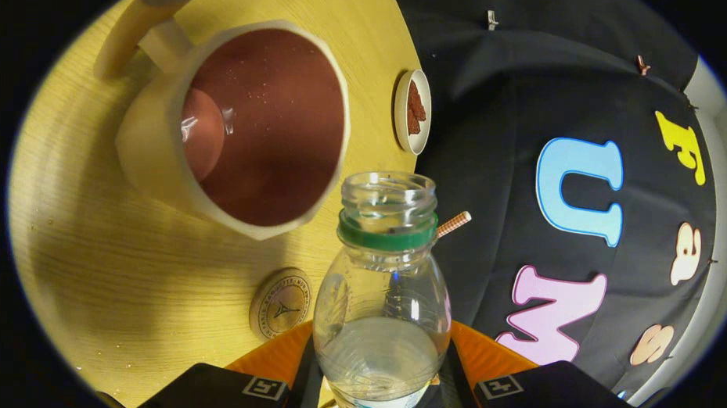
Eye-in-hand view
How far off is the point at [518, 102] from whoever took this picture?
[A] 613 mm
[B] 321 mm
[A]
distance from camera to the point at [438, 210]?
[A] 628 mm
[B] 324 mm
[A]
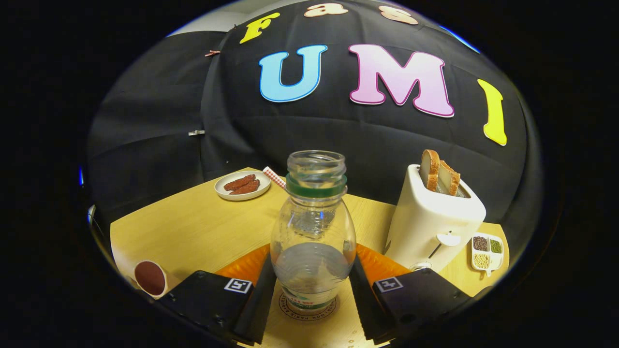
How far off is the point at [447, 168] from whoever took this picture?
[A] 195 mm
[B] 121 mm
[A]
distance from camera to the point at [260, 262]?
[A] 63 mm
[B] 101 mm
[B]
